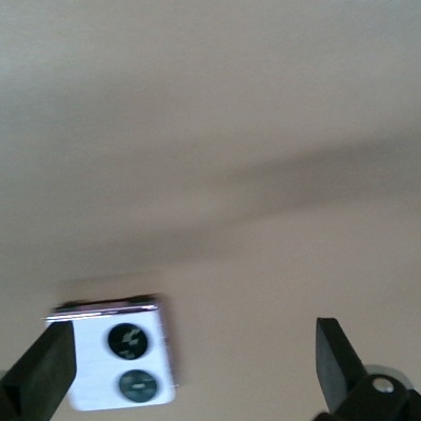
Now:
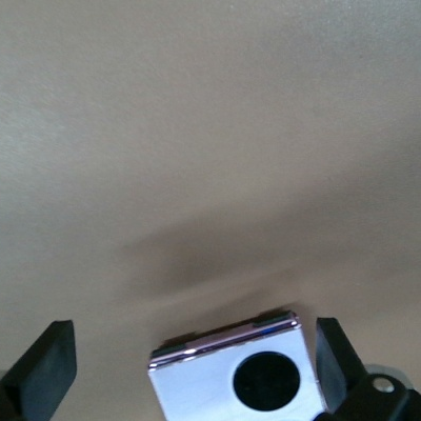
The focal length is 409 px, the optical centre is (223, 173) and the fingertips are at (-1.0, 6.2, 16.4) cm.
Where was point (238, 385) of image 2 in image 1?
[110, 341]
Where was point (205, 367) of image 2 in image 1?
[89, 325]
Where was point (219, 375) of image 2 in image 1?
[98, 332]
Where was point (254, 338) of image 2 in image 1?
[122, 313]
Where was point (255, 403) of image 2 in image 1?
[120, 353]
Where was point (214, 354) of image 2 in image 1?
[96, 317]
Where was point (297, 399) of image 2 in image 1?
[149, 355]
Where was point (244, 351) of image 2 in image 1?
[115, 320]
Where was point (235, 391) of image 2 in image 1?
[107, 343]
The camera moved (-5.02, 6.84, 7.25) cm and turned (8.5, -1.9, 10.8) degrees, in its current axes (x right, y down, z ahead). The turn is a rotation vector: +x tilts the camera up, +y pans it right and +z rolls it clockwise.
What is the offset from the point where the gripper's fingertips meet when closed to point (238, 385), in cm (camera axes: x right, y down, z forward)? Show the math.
Same point in image 1: (110, 341)
Lens distortion: small
Corrected for the turn = (110, 341) rotated by (-8.5, 1.9, -10.8) degrees = (158, 434)
Shift in x = 158 - 238 = -80 px
Pixels from centre = 158 - 223 = -65 px
Depth = (focal length * move right - pixels from centre * move ahead) / shift = (409 * (-5.02) - (-65) * 7.25) / (-80) = (-2053.18 - (-471.25)) / (-80) = -1581.93 / (-80) = 19.8 cm
Right of the camera = (x - centre x) * depth / focal length = (238 - 223) * 19.8 / 409 = 0.7 cm
Down from the camera = (y - centre y) * depth / focal length = (385 - 173) * 19.8 / 409 = 10.3 cm
From the fingertips = (right, down, depth) - fingertips = (0.7, 10.3, 19.8) - (-1.0, 6.2, 16.4) = (1.7, 4.1, 3.4) cm
Would closing now pinch that exact spot? no
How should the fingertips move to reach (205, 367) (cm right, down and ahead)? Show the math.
Same point in image 1: (89, 325)
Lens distortion: small
Corrected for the turn = (89, 325) rotated by (-8.5, 1.9, -10.8) degrees = (133, 420)
Shift in x = 133 - 205 = -72 px
Pixels from centre = 133 - 223 = -90 px
Depth = (focal length * move right - pixels from centre * move ahead) / shift = (409 * (-5.02) - (-90) * 7.25) / (-72) = (-2053.18 - (-652.5)) / (-72) = -1400.68 / (-72) = 19.5 cm
Right of the camera = (x - centre x) * depth / focal length = (205 - 223) * 19.5 / 409 = -0.9 cm
Down from the camera = (y - centre y) * depth / focal length = (367 - 173) * 19.5 / 409 = 9.2 cm
From the fingertips = (right, down, depth) - fingertips = (-0.9, 9.2, 19.5) - (-1.0, 6.2, 16.4) = (0.1, 3.0, 3.1) cm
Would closing now pinch that exact spot? no
